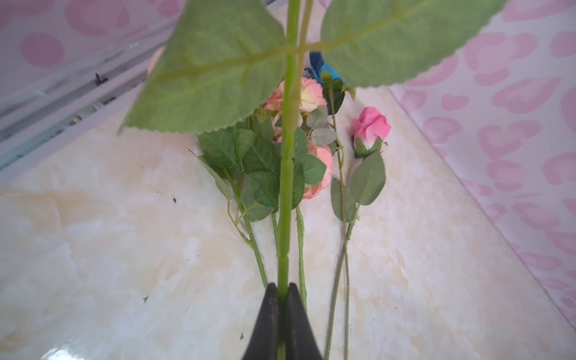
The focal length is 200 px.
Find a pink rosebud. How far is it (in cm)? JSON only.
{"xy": [373, 128], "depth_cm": 28.0}
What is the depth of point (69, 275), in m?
0.162
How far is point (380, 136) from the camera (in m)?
0.285
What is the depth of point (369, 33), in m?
0.065
